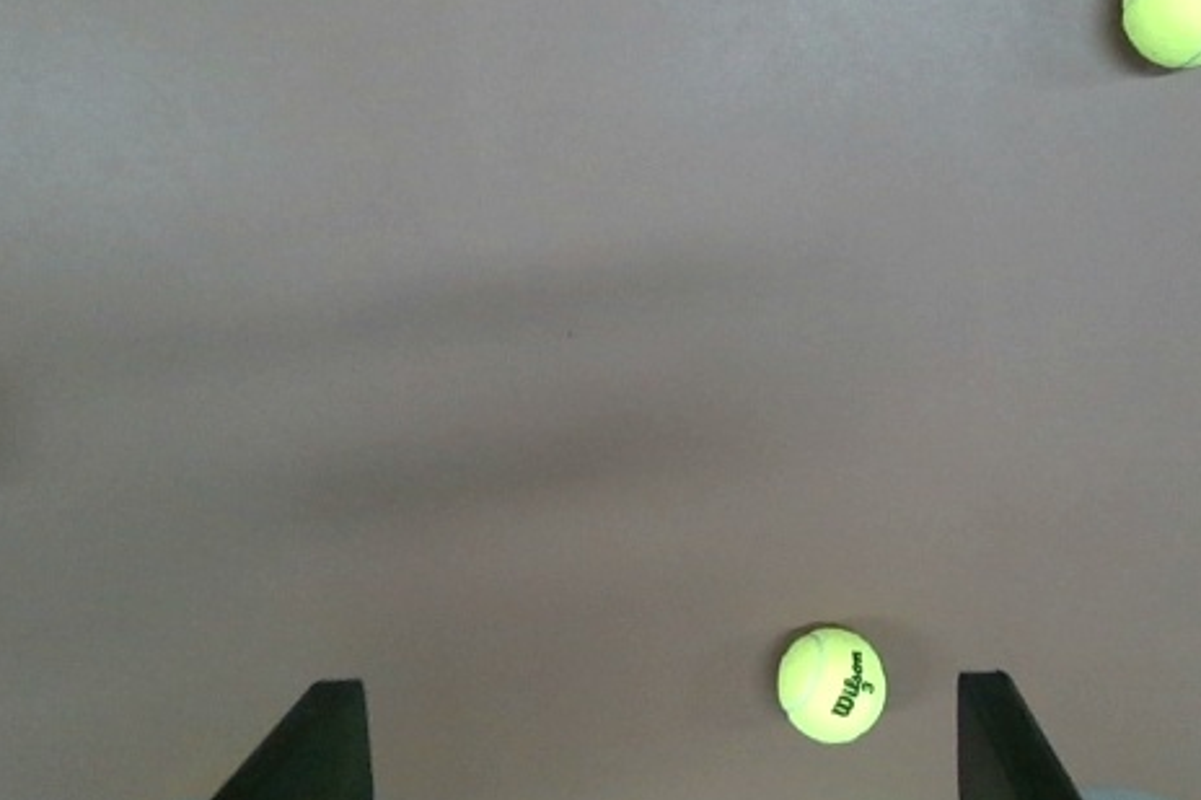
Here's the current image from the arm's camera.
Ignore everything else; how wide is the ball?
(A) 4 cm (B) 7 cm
(B) 7 cm
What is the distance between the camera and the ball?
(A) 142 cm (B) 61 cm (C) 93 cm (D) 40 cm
(B) 61 cm
